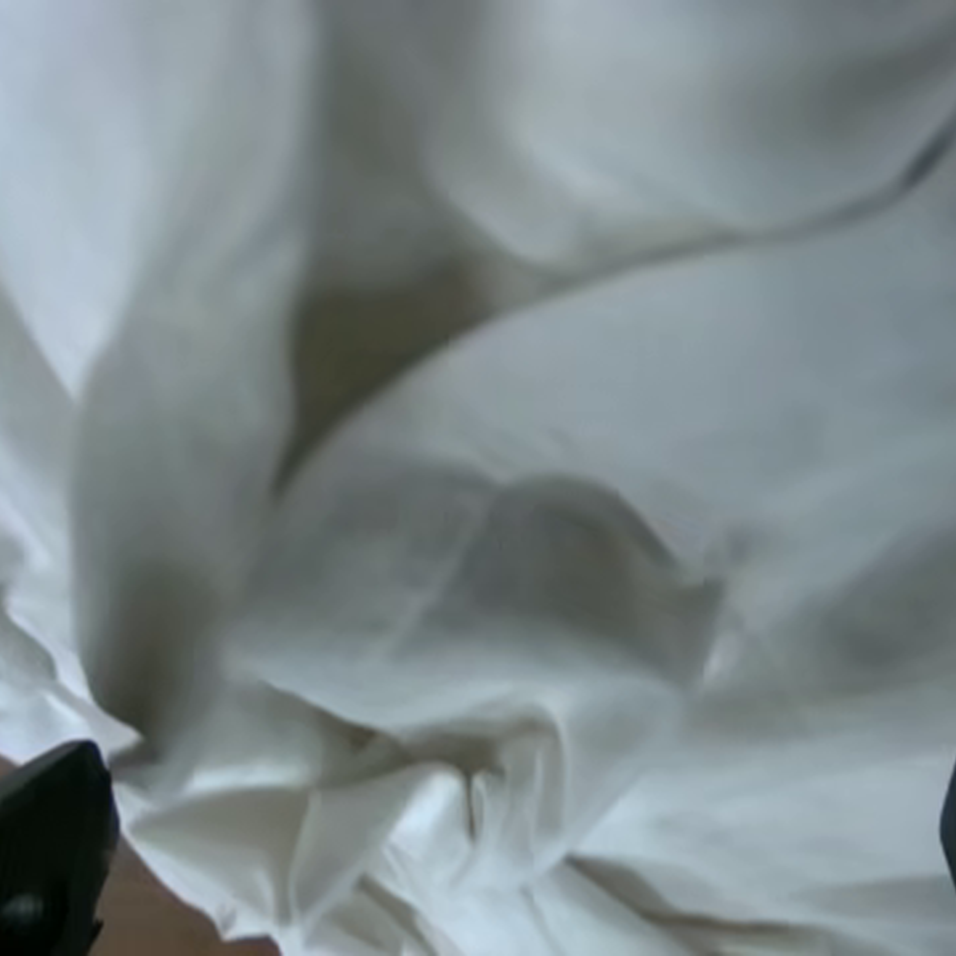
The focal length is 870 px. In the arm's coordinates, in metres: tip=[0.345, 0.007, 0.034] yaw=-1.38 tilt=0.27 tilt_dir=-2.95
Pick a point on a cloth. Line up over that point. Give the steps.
Cloth: pixel (880, 474)
Going straight down, the gripper lands at: (531, 504)
Gap right in the image ≈ 0.052 m
Gap up in the image ≈ 0.005 m
Image right, in the arm's axes = (cos(yaw), sin(yaw)) = (cos(-1.38), sin(-1.38)) = (0.190, -0.982)
Image up, in the arm's axes = (-sin(yaw), cos(yaw)) = (0.982, 0.190)
Move = gap right × image right + gap up × image up = 0.052 × (0.190, -0.982) + 0.005 × (0.982, 0.190) = (0.015, -0.050) m
Goal = tip + move = (0.345, 0.007) + (0.015, -0.050) = (0.360, -0.043) m
Distance to move = √(0.015² + (-0.050)²) = 0.052 m
Lined up before the move (within 0.02 m)? 0.052 ≥ 0.02, so no
